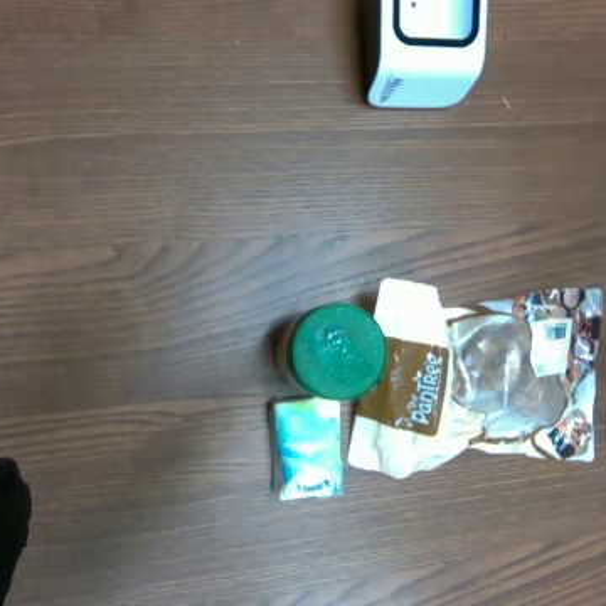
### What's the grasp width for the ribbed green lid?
6.4 cm

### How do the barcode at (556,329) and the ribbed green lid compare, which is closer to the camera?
the ribbed green lid

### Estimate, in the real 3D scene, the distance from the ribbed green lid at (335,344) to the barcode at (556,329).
23.2 cm

